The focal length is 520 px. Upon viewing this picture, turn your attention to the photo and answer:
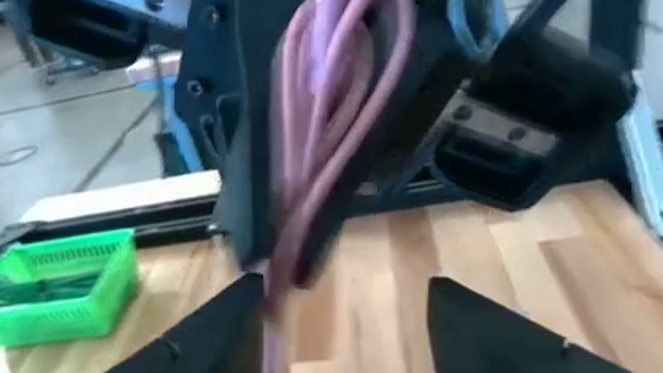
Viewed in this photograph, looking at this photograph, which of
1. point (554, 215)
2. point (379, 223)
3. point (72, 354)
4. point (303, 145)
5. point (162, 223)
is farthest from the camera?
point (162, 223)

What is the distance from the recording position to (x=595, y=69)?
156 mm

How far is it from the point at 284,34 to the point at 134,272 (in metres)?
0.468

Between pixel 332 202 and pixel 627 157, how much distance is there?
0.479 meters

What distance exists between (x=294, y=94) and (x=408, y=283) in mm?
371

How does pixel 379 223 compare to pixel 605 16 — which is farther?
pixel 379 223

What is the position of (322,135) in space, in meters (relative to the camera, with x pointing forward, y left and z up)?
(0.121, 0.002, 0.012)

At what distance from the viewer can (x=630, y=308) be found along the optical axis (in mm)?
393

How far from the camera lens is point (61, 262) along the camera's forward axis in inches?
21.44

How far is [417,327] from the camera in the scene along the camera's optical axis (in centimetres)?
41.7

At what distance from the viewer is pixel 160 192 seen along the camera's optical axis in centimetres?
72.7

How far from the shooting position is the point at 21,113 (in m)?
4.790

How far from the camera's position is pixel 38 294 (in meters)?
0.479

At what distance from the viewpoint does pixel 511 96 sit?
160 millimetres

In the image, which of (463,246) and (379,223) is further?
(379,223)

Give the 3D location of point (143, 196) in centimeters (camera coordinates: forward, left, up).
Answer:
(73.0, 27.2, -1.4)

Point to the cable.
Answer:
[325, 135]

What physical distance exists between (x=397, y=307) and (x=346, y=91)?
34.6cm
